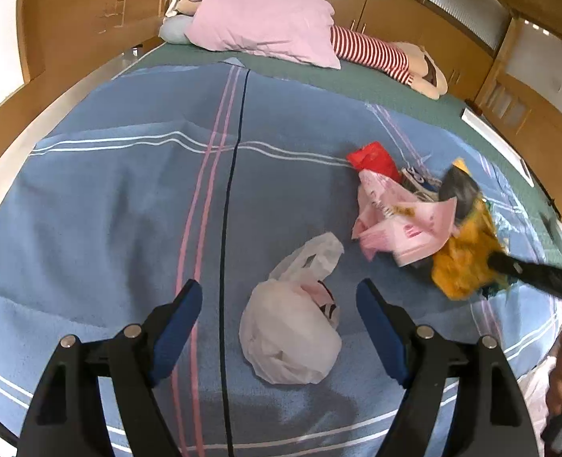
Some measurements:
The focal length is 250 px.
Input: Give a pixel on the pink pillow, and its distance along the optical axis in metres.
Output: (264, 22), 0.54 m
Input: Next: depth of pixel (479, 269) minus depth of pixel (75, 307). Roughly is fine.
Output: Around 0.02 m.
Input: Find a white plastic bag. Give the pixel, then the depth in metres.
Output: (292, 337), 0.12 m
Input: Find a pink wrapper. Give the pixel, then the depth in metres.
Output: (399, 222), 0.20 m
